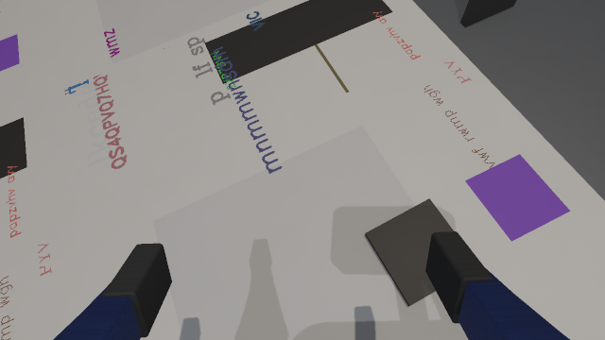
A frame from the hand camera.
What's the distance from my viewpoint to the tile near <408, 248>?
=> Around 0.213 m
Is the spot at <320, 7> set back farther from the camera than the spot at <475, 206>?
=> Yes
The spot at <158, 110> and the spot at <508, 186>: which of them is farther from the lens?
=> The spot at <158, 110>
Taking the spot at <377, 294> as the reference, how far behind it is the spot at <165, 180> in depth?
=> Around 0.051 m
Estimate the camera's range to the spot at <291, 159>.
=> Around 0.254 m
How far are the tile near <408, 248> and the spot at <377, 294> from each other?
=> Around 0.035 m
